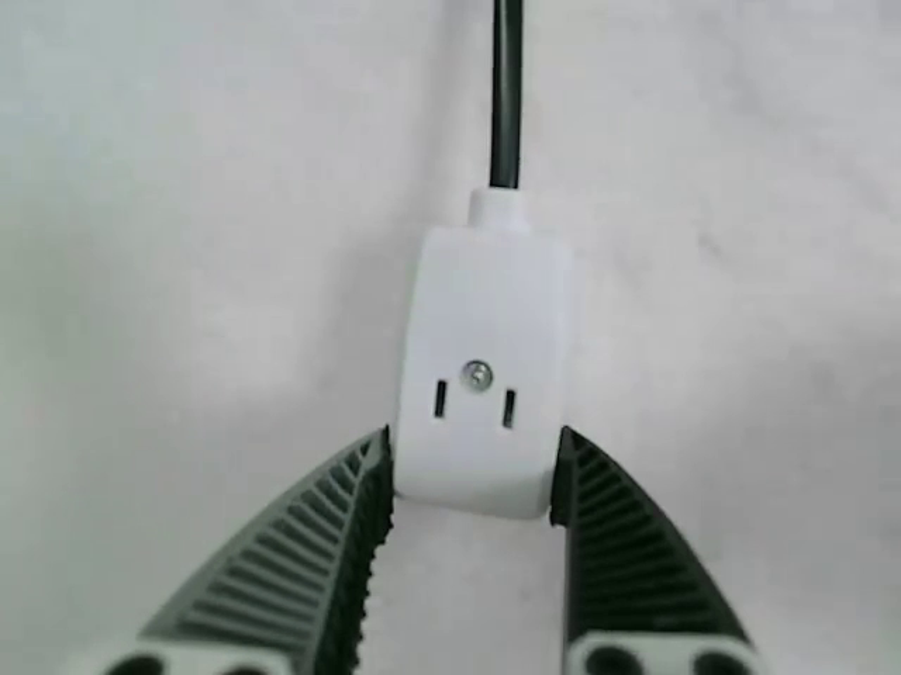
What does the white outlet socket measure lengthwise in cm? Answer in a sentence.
Measured along its longest side, the white outlet socket is about 5.6 centimeters.
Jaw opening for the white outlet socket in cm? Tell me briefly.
The white outlet socket is roughly 2.8 centimeters across.
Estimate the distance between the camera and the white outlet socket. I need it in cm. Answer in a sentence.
Looking through the camera, the white outlet socket is about 10.6 centimeters away.
